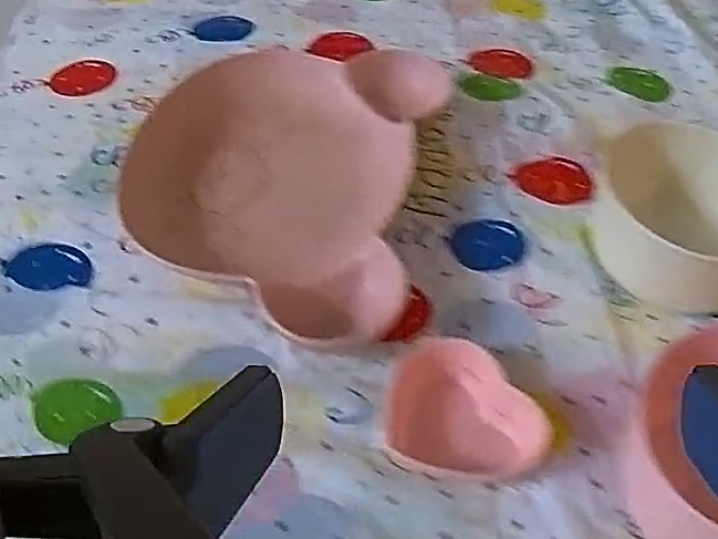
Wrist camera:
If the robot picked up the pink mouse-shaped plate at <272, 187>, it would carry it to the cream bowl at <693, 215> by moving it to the right in the frame.
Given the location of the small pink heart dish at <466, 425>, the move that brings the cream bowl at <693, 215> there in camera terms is 0.139 metres left, 0.092 metres down and 0.134 metres back.
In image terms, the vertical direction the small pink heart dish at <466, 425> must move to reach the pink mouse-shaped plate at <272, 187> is up.
